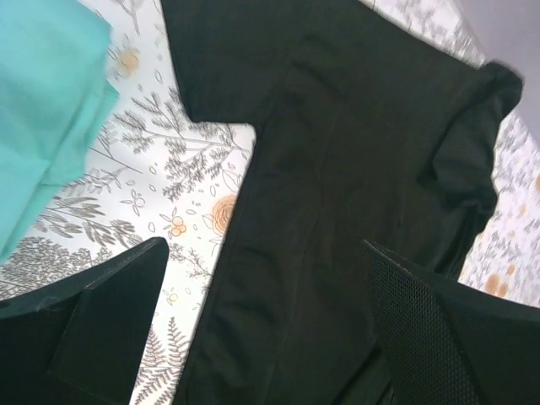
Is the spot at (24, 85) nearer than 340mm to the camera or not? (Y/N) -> Y
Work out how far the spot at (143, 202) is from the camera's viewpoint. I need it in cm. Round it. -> 28cm
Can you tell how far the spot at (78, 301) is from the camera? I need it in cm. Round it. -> 8cm
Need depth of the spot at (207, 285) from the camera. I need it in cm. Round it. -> 32cm
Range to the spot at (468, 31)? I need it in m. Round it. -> 0.43m
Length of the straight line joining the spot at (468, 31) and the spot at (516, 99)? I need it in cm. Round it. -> 11cm
